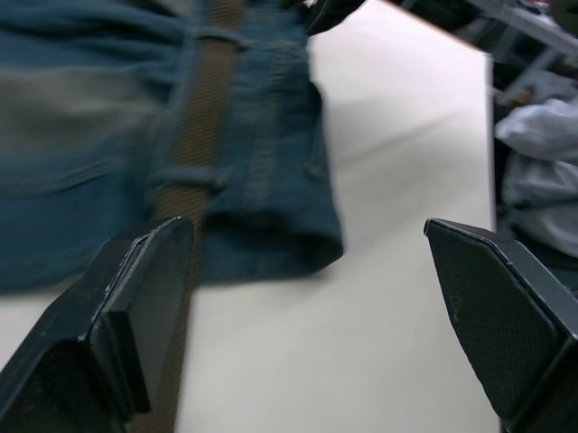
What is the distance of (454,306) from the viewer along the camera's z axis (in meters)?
0.086

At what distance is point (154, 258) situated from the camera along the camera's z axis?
0.069 m

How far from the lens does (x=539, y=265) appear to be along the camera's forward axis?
2.66 inches

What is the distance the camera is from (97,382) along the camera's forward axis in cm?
5.8

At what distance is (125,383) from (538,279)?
7.7 centimetres

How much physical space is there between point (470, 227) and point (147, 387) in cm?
8.0

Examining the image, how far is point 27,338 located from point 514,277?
8.3cm

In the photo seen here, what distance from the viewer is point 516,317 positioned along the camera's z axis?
6.4cm

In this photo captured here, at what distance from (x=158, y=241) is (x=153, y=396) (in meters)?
0.030

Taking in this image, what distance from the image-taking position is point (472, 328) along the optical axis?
78mm

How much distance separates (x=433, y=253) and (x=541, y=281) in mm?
37

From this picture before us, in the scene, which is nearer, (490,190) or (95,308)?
(95,308)

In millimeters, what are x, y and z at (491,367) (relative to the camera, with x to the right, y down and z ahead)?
(41, 31, 71)

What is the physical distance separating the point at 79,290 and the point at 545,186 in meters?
1.113

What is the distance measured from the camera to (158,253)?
0.236ft

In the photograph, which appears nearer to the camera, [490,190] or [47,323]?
[47,323]

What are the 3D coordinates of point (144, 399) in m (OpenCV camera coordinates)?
(-0.027, 0.035, 0.067)

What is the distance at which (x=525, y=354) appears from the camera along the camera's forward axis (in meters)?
0.062

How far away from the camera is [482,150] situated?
43.5 centimetres

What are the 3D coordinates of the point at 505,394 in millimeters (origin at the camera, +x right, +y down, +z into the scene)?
(41, 34, 67)
